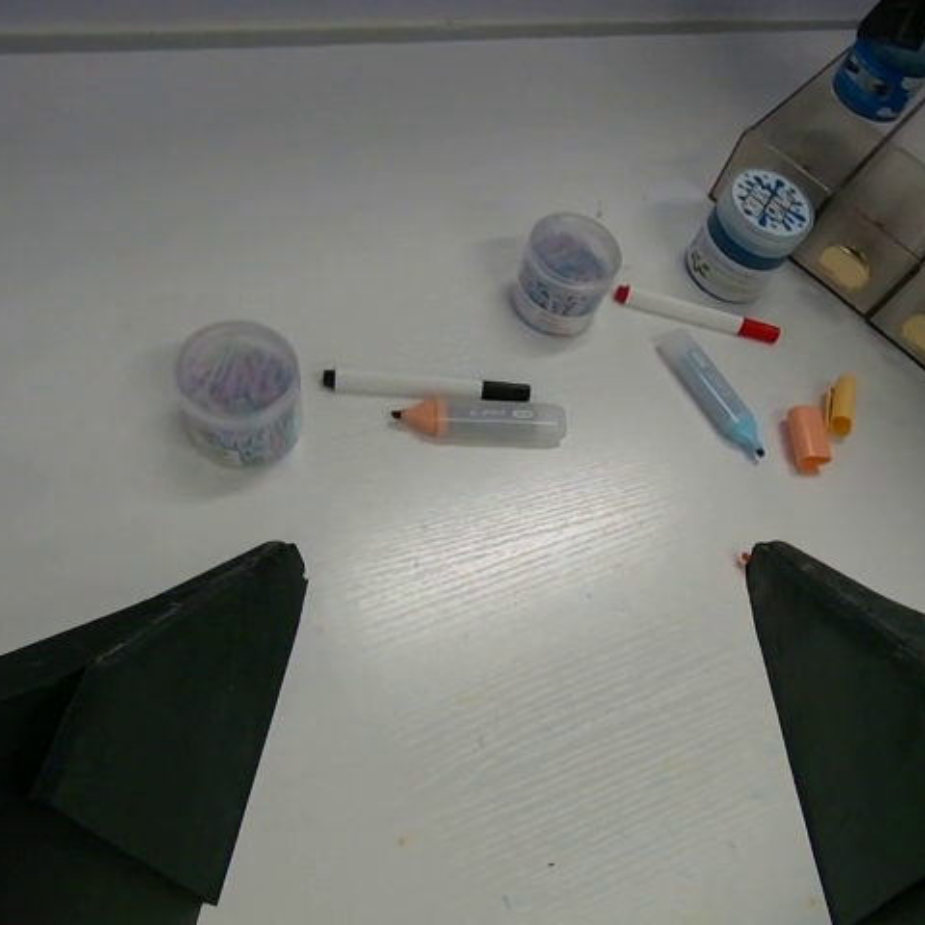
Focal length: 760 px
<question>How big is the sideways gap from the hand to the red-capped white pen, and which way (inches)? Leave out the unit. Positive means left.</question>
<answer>-4.0</answer>
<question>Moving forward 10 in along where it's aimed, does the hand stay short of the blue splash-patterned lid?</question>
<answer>Yes</answer>
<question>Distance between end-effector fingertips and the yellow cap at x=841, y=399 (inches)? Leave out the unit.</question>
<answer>16.6</answer>
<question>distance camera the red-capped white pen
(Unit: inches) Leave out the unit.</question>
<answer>20.6</answer>
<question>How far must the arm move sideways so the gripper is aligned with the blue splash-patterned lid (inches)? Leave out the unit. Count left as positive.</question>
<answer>-5.8</answer>
